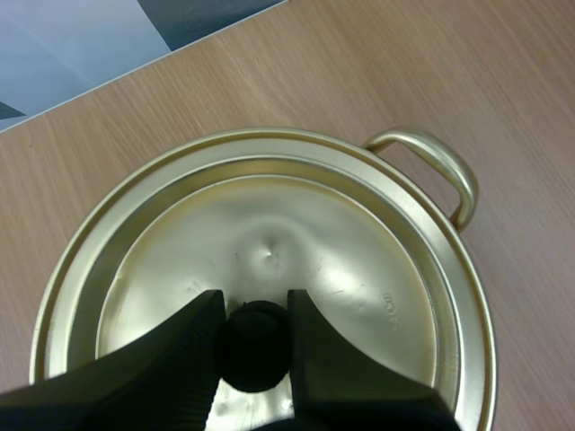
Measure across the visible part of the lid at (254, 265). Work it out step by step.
Real span ≈ 15.6 cm
Endpoints: (69, 245), (482, 291)
Span in pixels = sqrt((482 - 69)^2 + (291 - 245)^2) = 416 px
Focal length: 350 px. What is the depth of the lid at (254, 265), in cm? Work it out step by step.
Depth = focal length * real span / span in pixels = 350 * 15.6 / 416 = 13.1 cm
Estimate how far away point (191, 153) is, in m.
0.14
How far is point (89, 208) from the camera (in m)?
0.23
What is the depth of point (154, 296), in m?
0.14
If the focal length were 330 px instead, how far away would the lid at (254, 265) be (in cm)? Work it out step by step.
Depth = focal length * real span / span in pixels = 330 * 15.6 / 416 = 12.4 cm
